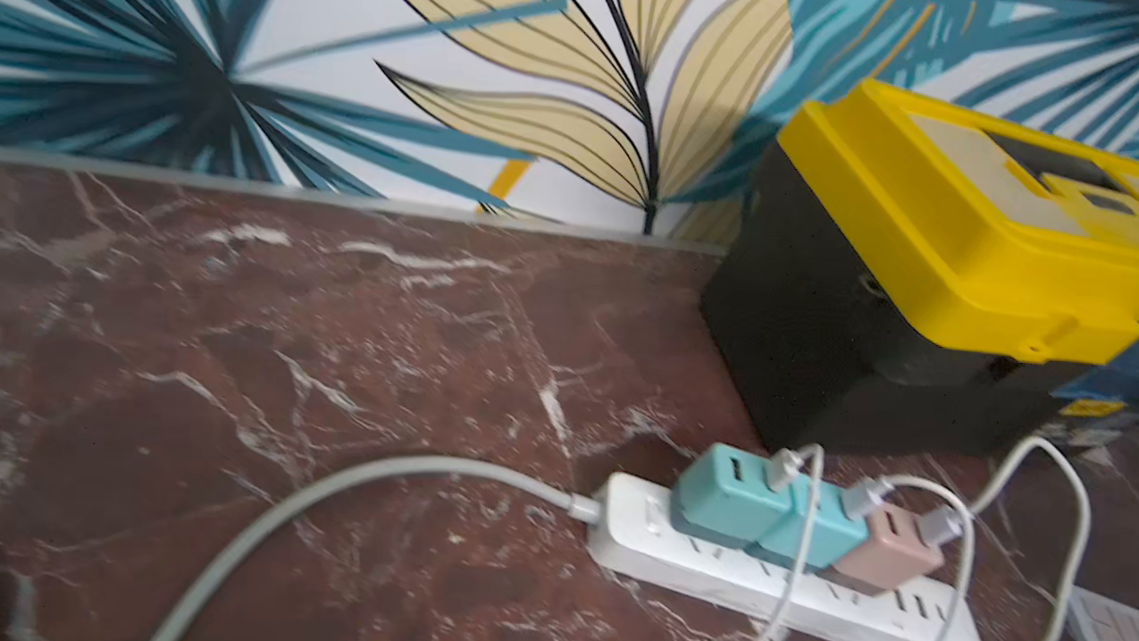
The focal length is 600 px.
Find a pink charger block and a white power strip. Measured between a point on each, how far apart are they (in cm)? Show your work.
Pink charger block: at (894, 554), depth: about 29.3 cm
White power strip: at (889, 626), depth: about 32.0 cm
Offset across the image: about 4.6 cm
Depth offset = 32.0 - 29.3 = 2.7 cm
Distance = sqrt(offset across the image^2 + depth offset^2) = sqrt(4.6^2 + 2.7^2) = 5.3 cm
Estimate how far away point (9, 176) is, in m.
0.350
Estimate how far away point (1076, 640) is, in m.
0.390
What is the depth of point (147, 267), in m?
0.342
